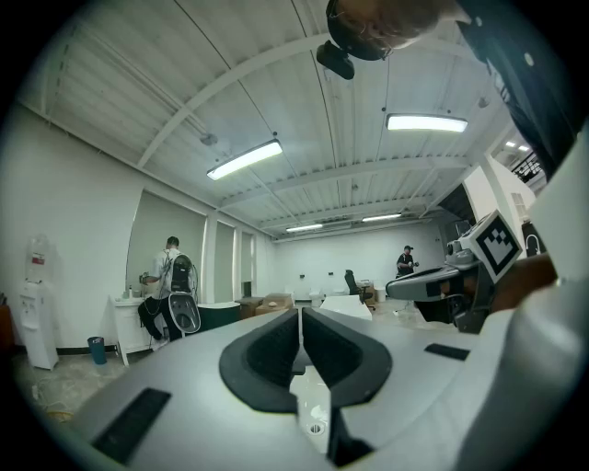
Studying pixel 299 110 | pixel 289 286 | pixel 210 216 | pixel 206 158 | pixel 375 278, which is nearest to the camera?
pixel 299 110

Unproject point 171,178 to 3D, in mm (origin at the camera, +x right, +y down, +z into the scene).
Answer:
(-2277, -1048, 1932)

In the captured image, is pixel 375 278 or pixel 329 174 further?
pixel 375 278

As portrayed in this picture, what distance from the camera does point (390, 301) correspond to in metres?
3.55

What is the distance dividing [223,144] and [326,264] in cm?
431.7

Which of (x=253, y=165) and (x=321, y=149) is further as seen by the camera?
(x=253, y=165)

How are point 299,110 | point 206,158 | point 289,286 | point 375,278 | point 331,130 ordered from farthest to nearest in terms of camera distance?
point 289,286
point 375,278
point 206,158
point 331,130
point 299,110

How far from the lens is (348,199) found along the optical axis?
3361mm

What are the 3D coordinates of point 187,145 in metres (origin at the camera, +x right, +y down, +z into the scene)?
(-1.562, -1.287, 1.486)

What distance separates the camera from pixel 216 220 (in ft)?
10.39

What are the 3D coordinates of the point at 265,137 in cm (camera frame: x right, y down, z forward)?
(-40.6, -130.2, 160.6)

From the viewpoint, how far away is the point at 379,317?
2542 millimetres

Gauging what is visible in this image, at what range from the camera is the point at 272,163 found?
210.3cm

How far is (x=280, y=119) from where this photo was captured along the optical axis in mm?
1358

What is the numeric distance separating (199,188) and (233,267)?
2.15 m

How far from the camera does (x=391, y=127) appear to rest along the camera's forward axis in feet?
3.70

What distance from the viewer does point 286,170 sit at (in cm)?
230.7

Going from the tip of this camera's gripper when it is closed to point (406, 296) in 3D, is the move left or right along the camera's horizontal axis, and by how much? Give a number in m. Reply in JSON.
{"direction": "right", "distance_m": 0.143}

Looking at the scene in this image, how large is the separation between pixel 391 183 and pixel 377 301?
3.49m

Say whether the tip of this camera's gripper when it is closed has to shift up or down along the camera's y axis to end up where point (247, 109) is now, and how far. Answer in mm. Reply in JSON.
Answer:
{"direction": "up", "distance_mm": 1456}

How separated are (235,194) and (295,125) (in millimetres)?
2063

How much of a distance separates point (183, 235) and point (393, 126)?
12.458ft

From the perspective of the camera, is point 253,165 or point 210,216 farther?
point 210,216

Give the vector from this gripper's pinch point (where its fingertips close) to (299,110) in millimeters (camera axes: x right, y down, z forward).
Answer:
(32, -1468, 1156)

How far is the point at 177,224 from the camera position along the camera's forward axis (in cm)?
225.2

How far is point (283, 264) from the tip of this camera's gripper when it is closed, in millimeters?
5047

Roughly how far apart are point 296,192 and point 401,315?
11.912ft
